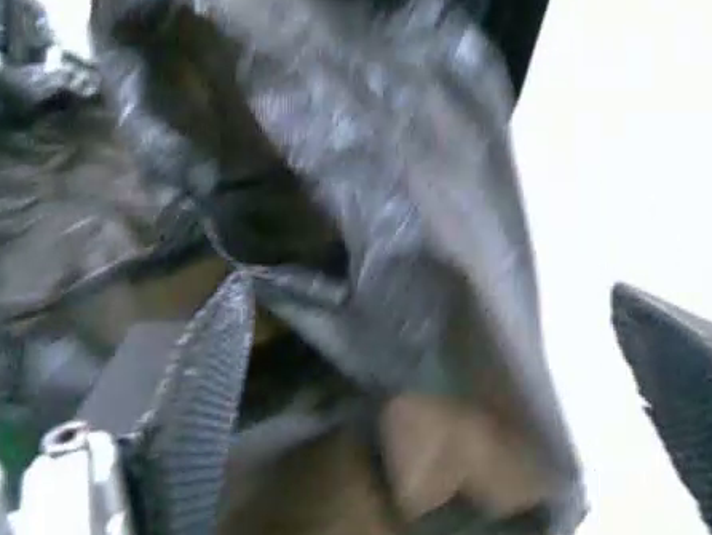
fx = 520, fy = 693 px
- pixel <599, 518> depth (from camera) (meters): 0.505
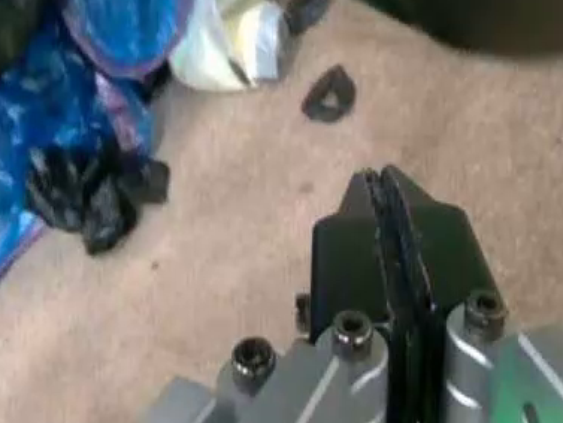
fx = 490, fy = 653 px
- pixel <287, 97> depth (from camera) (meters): 0.545
